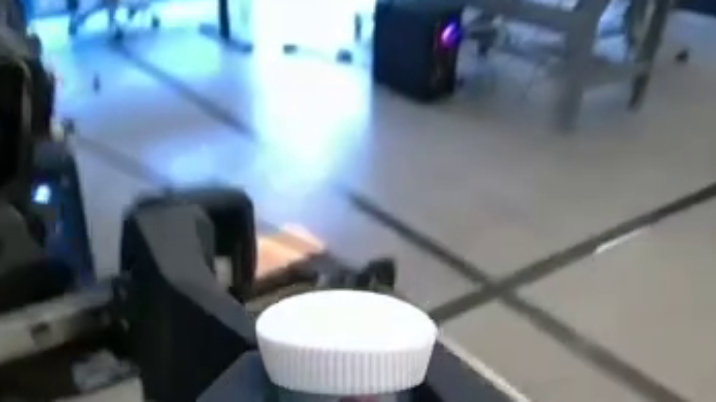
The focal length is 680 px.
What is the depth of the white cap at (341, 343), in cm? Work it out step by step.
Physical size ≈ 2.4 cm
Edges: (258, 343), (434, 343)
Apparent size = 434 - 258 = 176 px
Depth = focal length * physical size / apparent size = 680 * 2.4 / 176 = 9.3 cm
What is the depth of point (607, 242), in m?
2.45
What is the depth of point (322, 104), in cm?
359.9
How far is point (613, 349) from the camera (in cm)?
197.7
